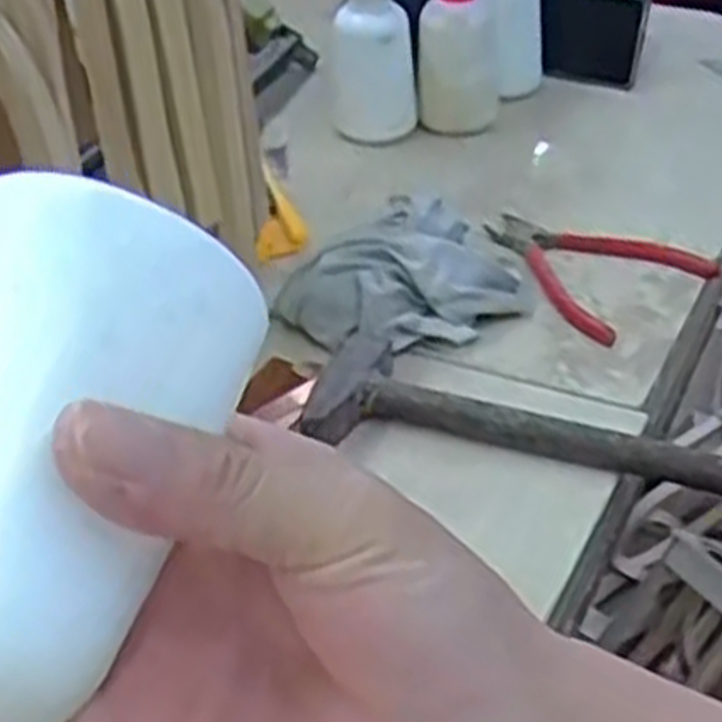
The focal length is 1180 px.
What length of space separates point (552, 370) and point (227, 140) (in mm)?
232

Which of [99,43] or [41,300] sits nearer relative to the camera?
[41,300]

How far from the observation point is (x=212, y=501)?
21.3cm

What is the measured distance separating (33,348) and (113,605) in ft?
0.162

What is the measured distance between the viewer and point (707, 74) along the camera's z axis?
3.316 feet

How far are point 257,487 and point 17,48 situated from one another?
0.381m

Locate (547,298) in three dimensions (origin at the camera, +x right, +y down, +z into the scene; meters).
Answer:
(0.116, -0.039, 0.734)

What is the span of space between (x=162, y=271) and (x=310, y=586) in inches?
2.56

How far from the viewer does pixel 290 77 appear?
105.7 cm

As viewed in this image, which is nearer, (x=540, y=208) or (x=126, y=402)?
(x=126, y=402)

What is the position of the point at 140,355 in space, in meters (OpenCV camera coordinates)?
(-0.040, -0.001, 0.219)

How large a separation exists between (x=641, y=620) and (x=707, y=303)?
678mm

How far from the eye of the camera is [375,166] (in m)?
0.896

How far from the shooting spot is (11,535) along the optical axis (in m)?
0.205

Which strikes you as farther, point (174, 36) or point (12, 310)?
point (174, 36)

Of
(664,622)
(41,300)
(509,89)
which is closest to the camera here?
(41,300)

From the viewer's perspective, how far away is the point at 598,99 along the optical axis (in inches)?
38.35

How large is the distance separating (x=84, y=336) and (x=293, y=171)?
700 millimetres

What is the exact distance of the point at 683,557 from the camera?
47.07 inches

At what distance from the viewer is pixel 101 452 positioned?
20.2cm

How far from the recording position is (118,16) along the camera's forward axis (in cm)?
62.5

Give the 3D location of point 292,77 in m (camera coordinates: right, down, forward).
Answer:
(-0.060, -0.248, 1.057)

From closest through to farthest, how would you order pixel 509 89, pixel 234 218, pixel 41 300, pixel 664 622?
pixel 41 300 → pixel 234 218 → pixel 509 89 → pixel 664 622
